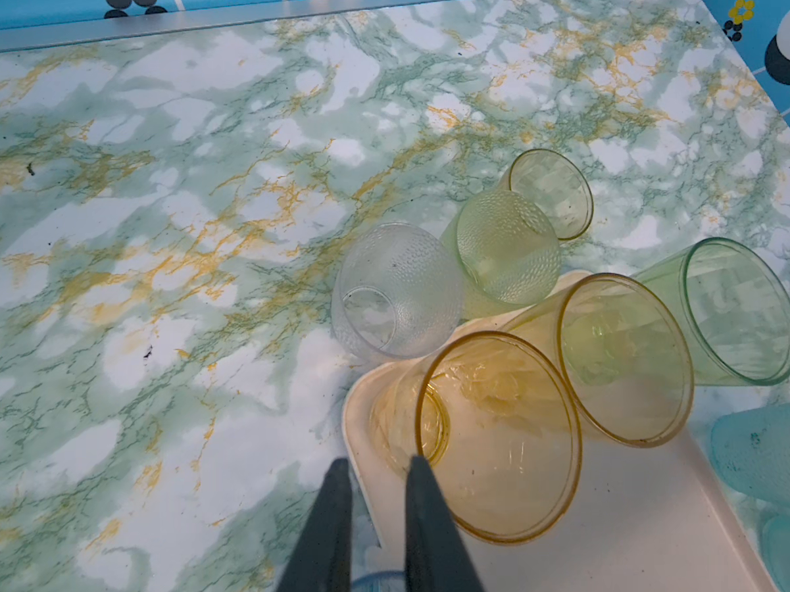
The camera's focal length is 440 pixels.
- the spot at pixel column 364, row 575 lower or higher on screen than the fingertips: Lower
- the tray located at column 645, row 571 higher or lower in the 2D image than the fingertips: Lower
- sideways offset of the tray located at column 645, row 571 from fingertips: Right: 21 centimetres
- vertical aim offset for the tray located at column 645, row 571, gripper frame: Down: 28 centimetres
